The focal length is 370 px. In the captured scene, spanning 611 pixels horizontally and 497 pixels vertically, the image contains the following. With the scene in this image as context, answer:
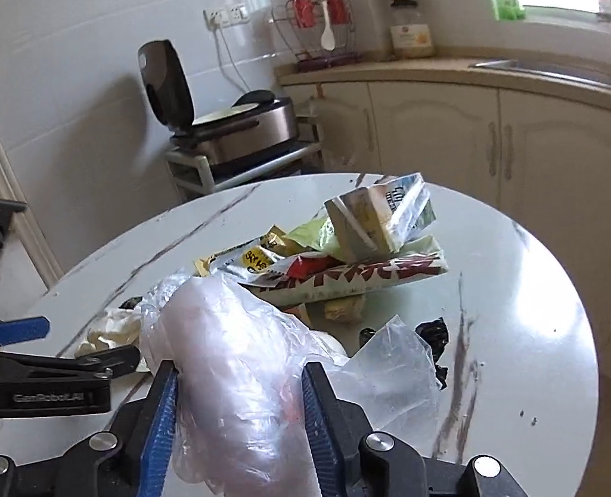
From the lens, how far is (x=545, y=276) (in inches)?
9.42

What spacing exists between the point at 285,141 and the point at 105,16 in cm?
69.4

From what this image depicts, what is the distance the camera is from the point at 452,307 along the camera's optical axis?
23.5 centimetres

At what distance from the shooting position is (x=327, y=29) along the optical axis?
114.3 centimetres

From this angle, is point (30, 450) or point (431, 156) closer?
point (30, 450)

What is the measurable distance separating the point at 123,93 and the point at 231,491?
1.144 m

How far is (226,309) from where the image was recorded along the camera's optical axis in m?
0.125

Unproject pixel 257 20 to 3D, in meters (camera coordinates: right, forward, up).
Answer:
(-0.133, 1.150, 0.834)

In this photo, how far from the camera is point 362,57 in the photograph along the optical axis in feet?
4.232

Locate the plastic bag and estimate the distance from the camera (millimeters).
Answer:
[242, 373], 111 millimeters

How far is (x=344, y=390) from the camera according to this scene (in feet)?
0.434

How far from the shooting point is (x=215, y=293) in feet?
0.421

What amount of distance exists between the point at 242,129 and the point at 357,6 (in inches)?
31.09

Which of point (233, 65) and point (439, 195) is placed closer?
point (439, 195)

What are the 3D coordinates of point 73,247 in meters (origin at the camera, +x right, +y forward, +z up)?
(-0.715, 0.981, 0.016)

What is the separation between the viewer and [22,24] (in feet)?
2.250

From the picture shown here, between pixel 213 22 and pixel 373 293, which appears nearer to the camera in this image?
pixel 373 293

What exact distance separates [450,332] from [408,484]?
0.550 ft
